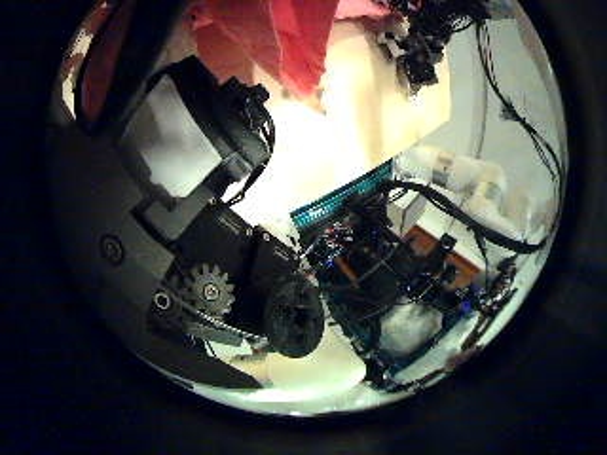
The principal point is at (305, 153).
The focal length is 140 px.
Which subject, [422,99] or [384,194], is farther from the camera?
[384,194]

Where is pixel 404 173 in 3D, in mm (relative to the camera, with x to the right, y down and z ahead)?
(303, 61, 382)

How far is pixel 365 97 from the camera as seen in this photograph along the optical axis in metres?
0.226

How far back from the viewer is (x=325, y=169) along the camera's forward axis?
0.775 feet

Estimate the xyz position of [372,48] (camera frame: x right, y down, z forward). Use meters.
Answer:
(0.119, -0.187, 0.203)

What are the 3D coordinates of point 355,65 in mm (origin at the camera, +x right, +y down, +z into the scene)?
(80, -142, 201)

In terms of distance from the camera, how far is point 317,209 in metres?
0.323

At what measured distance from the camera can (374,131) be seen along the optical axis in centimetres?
25.9

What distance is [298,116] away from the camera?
191mm

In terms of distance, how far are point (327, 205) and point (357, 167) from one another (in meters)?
0.126

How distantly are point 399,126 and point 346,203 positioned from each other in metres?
0.233

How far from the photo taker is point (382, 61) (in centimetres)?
21.9

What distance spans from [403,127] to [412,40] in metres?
0.193

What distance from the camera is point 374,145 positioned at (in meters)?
0.269

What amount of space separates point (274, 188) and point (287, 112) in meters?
0.111

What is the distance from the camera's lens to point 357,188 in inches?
14.10

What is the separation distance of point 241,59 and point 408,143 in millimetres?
401

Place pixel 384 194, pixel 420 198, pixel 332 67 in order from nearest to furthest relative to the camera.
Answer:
pixel 332 67 < pixel 384 194 < pixel 420 198

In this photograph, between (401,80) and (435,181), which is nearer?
(401,80)

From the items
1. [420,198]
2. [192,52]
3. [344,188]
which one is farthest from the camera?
[420,198]

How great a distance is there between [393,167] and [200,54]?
1.615ft

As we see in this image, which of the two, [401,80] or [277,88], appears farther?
[401,80]

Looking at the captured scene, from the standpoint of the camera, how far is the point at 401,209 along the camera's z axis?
90.7 cm
